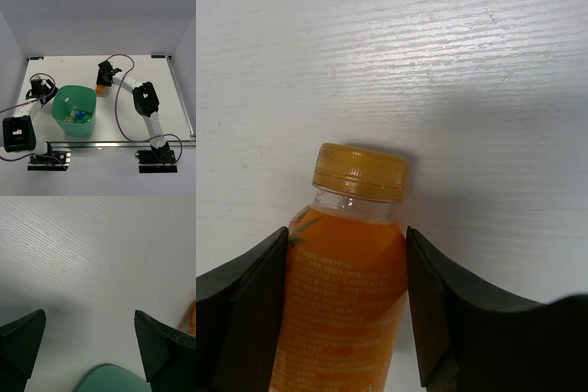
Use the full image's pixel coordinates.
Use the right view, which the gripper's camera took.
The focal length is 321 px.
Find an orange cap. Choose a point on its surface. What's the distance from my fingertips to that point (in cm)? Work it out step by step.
Where the fingertips would meet: pixel (349, 236), depth ~ 14.9 cm
Orange cap: pixel (360, 172), depth ~ 12.4 cm
Ahead = object depth - fingertip depth = 12.4 - 14.9 = -2.5 cm
Right of the fingertips ~ 0.5 cm
Down from the fingertips ~ -2.7 cm
Straight-line distance = sqrt(ahead**2 + right**2 + down**2) = sqrt((-2.5)**2 + 0.5**2 + (-2.7)**2) = 3.7 cm
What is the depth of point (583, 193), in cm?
13.9
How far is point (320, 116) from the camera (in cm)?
15.9
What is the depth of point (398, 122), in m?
0.150
